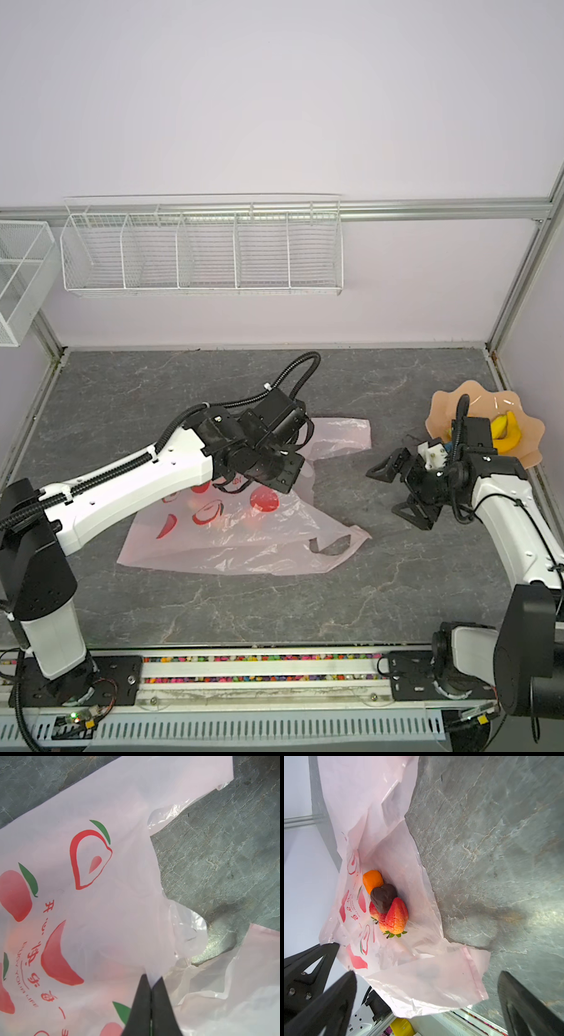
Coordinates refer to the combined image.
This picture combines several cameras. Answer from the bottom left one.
distance from camera to point (205, 954) (inches) ... 9.7
the table at (261, 852) camera range (inches) ... 9.8
point (140, 1008) or point (166, 905) nearer camera ... point (140, 1008)
point-to-point distance the table at (261, 852)–point (166, 905) (inches) ... 6.9
sensor-to-point (267, 916) distance (inches) ... 9.8
